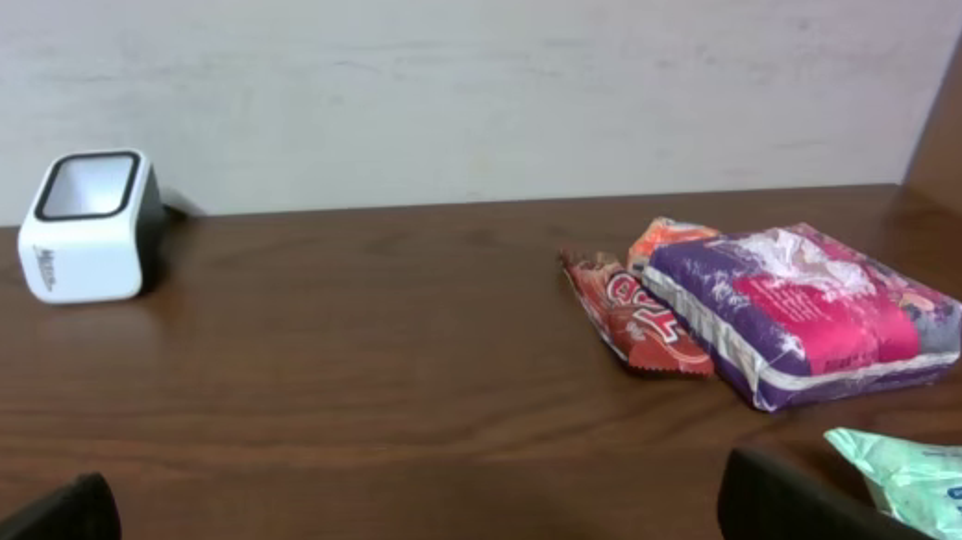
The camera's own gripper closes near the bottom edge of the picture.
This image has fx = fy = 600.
How much does the wrist need to advance for the fingertips to be even with the soft green packet located at (931,481) (inches)? Just the number.
5.0
Relative to my fingertips, how far to the side is the red snack bar located at (639,328) (inches)?
5.7 right
Side of the soft green packet located at (931,481) with respect to the end effector: left or right?
right
Does the TCP fall short of the red snack bar located at (639,328) after 21 inches along its heading? Write 1 for yes and 0 for no.
0
